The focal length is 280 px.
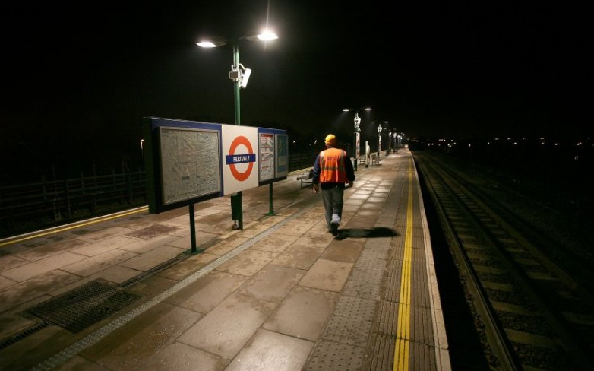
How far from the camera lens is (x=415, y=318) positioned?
347cm

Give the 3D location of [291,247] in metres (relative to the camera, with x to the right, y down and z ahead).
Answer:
(-0.13, 1.32, 5.99)

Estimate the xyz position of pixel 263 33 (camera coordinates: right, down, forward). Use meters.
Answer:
(-0.75, -3.40, 6.39)

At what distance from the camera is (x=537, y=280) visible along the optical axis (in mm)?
5752

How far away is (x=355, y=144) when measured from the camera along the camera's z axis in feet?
74.8

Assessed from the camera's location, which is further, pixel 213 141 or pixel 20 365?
pixel 213 141

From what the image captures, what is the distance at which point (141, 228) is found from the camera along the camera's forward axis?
7.42 meters

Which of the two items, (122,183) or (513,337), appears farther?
(122,183)

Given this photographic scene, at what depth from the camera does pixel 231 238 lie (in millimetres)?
6637

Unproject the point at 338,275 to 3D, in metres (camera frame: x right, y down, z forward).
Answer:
(0.68, 1.49, 4.68)

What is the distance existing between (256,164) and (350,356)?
17.4ft

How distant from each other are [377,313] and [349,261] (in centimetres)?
163

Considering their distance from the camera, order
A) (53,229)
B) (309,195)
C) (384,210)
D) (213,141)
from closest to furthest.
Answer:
(213,141), (53,229), (384,210), (309,195)

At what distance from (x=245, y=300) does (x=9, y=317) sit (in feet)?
9.95

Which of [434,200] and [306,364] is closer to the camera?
[306,364]

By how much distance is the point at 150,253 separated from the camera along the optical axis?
18.8ft

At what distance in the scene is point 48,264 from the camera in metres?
5.13

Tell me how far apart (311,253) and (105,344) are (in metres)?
3.57

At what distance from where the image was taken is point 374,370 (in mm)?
2693

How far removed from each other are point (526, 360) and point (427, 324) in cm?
145

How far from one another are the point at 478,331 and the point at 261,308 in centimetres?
311

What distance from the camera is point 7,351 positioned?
2.95 metres

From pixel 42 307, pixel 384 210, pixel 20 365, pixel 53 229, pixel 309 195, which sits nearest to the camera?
pixel 20 365
